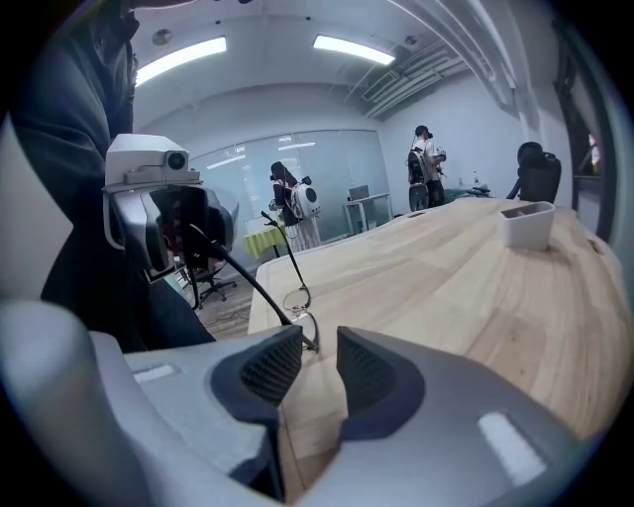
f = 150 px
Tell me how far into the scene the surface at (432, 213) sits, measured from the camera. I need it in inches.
22.6
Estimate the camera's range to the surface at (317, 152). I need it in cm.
280.1
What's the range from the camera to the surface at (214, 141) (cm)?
206.1
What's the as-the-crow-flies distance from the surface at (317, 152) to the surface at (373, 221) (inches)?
77.4
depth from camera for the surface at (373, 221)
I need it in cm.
330.9
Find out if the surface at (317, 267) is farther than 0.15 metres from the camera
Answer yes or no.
yes
